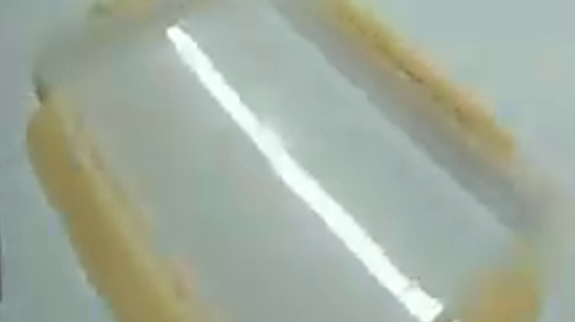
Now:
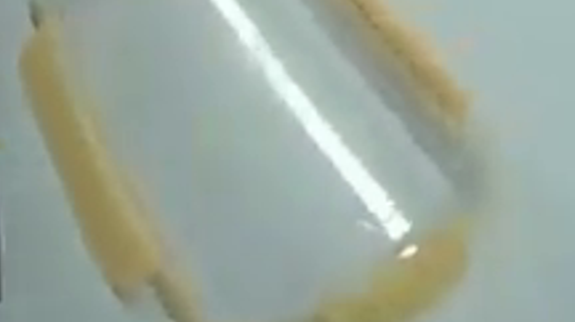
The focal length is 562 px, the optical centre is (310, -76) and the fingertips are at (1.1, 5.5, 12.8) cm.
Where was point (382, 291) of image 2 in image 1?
out of view
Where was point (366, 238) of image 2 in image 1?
[428, 295]
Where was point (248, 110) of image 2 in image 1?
[283, 173]
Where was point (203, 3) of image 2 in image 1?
[222, 67]
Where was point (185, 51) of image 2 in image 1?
[207, 118]
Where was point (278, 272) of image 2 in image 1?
out of view
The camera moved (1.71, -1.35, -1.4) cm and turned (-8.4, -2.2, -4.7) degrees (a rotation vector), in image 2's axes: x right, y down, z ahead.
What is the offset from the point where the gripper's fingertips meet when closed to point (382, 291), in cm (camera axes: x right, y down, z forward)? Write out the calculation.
Match in image 1: out of view, so can't triangulate
Estimated depth ≈ 17.8 cm
Right of the camera ≈ 2.7 cm
Down from the camera ≈ 13.8 cm
From the fingertips = (right, down, depth) - fingertips = (2.7, 13.8, 17.8) - (1.1, 5.5, 12.8) = (1.6, 8.3, 5.0) cm
Between the fingers? no
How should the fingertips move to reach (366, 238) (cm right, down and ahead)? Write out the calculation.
Match in image 1: (428, 295)
Lens distortion: too large to triangulate
Estimated depth ≈ 19.4 cm
Right of the camera ≈ 2.2 cm
Down from the camera ≈ 12.2 cm
From the fingertips = (right, down, depth) - fingertips = (2.2, 12.2, 19.4) - (1.1, 5.5, 12.8) = (1.1, 6.7, 6.6) cm
Between the fingers? no
